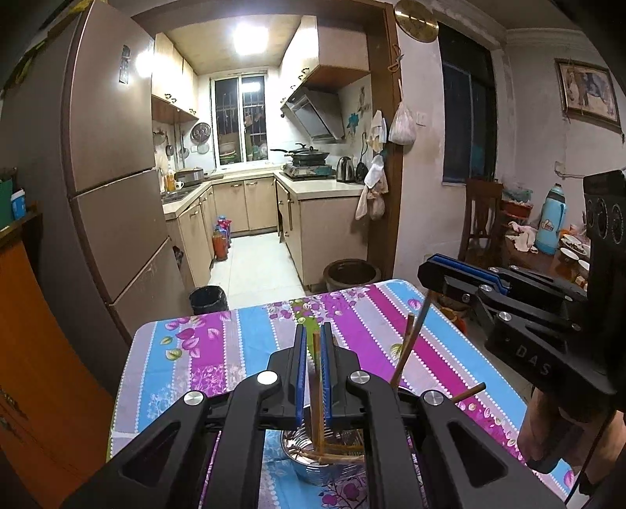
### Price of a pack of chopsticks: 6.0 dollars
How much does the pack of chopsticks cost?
6.0 dollars

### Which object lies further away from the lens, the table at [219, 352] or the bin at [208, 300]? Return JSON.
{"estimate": "bin"}

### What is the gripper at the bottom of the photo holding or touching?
A thin wooden stick

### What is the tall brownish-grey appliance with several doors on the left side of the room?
A refrigerator

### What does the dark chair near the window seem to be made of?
Wood

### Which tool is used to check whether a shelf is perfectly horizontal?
A spirit level

